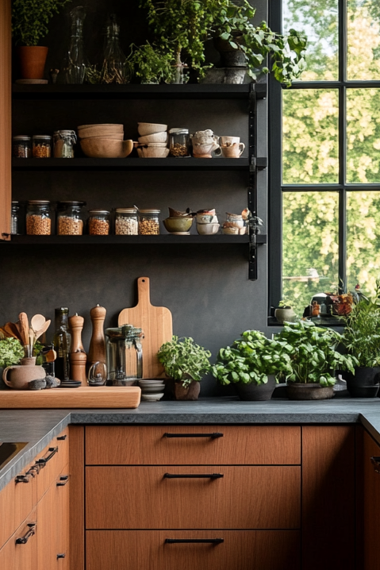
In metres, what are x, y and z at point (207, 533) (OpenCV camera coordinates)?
(0.06, 0.90, 3.54)

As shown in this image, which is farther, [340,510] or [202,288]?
[202,288]

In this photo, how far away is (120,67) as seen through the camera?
13.7 feet

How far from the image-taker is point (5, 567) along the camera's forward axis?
2405mm

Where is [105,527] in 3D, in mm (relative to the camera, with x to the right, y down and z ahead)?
(-305, 879, 3557)

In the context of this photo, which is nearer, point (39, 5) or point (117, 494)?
point (117, 494)

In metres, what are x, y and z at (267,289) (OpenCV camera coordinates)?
(0.35, 0.02, 4.38)

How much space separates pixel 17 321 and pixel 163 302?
0.63 metres

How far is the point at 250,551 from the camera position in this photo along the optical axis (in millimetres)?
3534

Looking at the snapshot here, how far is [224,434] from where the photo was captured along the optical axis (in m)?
3.55

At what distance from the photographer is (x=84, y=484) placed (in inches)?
140

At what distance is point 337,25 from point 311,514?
7.26ft

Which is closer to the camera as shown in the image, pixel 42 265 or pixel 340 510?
pixel 340 510

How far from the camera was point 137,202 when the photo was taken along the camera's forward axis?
4.34m

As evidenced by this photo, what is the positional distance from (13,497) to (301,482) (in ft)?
4.34

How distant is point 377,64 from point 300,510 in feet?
6.80

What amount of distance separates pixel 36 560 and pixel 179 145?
1920 mm

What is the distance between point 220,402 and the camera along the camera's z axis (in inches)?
154

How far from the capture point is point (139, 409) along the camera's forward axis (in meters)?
3.68

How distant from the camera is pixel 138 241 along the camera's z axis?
13.4ft

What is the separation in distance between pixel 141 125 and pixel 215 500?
159 centimetres
